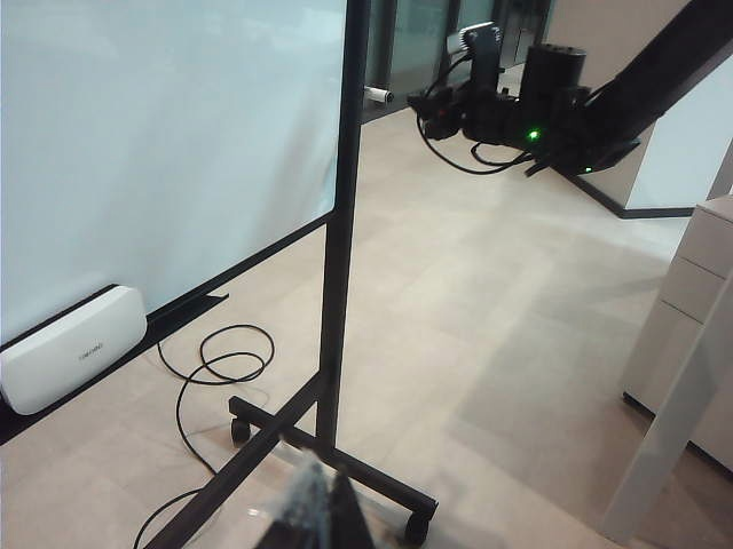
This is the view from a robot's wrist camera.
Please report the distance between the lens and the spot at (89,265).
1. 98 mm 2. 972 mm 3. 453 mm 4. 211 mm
3
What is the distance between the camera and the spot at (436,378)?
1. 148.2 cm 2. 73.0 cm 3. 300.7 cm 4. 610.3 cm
1
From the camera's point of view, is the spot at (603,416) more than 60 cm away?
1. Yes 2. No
1
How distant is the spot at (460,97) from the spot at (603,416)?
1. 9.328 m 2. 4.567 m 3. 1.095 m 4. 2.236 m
3
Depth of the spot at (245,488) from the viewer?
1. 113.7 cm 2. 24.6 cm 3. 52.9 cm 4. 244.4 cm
1
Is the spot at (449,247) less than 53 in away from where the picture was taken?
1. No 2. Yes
1
